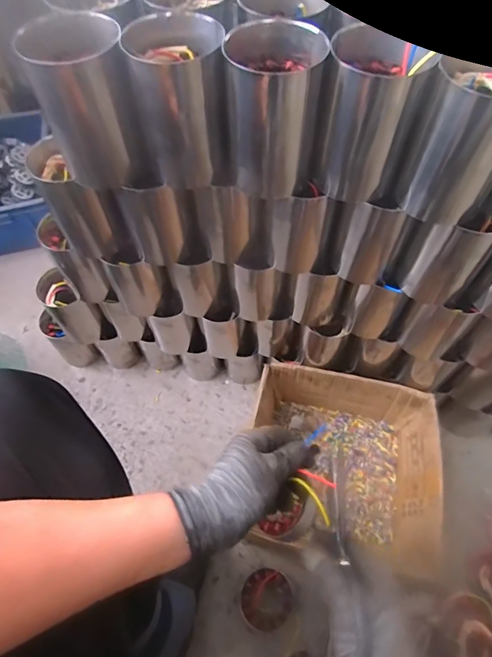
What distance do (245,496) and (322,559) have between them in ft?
0.292

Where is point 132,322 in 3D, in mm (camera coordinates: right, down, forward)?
(-208, -12, 758)

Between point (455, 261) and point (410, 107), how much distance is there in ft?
0.614

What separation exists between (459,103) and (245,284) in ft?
1.144

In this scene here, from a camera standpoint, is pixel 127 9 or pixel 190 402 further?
pixel 190 402

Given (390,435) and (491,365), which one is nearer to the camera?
(491,365)

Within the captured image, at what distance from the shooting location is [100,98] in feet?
1.279

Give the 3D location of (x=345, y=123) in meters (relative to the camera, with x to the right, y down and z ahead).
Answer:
(0.094, -0.194, 0.391)

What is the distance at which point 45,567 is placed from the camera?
28.6cm

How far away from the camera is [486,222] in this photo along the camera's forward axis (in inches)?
17.94

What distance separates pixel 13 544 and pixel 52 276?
52.9 cm

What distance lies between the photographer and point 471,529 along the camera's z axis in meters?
0.705

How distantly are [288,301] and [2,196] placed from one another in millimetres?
862

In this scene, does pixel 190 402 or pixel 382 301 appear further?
pixel 190 402

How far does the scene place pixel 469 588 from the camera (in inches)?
25.20

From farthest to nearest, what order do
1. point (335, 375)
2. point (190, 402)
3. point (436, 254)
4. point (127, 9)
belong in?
point (190, 402) > point (335, 375) > point (436, 254) > point (127, 9)

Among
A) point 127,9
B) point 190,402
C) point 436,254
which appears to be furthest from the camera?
point 190,402

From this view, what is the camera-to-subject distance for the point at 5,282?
3.387 ft

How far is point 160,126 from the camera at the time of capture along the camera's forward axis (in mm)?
407

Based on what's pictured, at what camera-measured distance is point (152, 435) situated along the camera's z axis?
83.2cm

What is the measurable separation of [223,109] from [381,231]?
0.223m

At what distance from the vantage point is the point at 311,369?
0.746m

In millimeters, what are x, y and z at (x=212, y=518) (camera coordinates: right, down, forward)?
(-29, 165, 359)
